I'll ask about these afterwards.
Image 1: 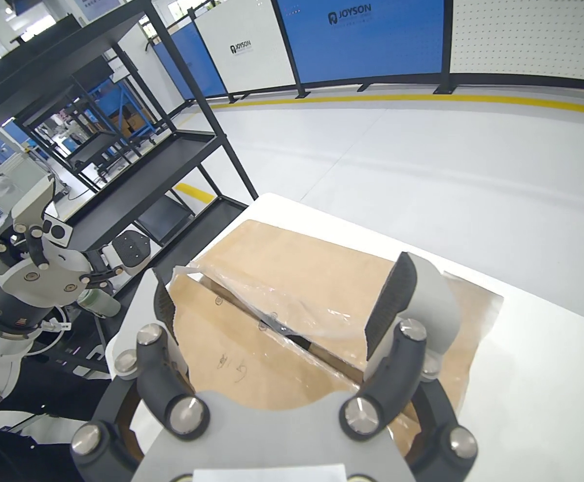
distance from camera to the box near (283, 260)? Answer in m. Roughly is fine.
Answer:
approx. 0.29 m
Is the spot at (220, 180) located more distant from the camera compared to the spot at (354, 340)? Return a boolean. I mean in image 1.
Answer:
true
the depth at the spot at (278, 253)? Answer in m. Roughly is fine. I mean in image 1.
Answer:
approx. 0.30 m
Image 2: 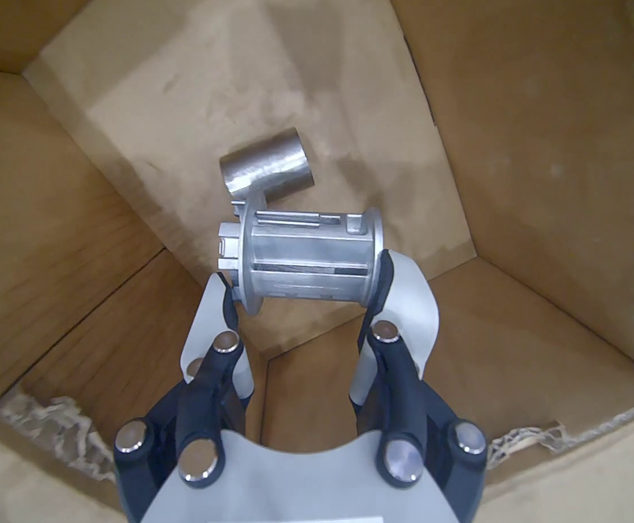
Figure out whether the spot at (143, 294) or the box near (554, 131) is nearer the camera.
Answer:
the box near (554, 131)
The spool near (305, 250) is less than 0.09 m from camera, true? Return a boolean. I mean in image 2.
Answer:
false
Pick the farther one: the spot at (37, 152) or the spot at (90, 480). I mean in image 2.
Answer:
the spot at (37, 152)
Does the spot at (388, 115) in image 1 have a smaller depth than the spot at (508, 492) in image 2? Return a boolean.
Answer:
false
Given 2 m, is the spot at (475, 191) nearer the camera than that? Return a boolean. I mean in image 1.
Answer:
true
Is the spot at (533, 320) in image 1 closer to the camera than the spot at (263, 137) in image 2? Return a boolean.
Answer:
false
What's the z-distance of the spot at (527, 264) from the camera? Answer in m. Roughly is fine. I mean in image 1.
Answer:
approx. 0.88 m
